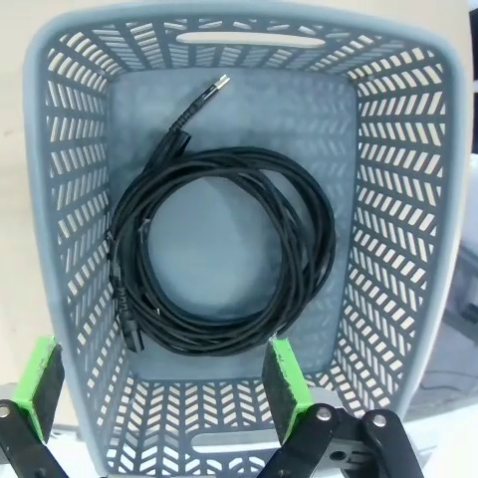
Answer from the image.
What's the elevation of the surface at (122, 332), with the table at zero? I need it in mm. Roughly 22 mm
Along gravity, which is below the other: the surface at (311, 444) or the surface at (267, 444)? The surface at (267, 444)
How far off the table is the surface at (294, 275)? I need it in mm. Roughly 30 mm
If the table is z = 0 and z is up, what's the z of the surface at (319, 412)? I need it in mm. Roughly 216 mm
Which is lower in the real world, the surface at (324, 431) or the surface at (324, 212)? The surface at (324, 212)
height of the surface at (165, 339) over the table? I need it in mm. Roughly 26 mm
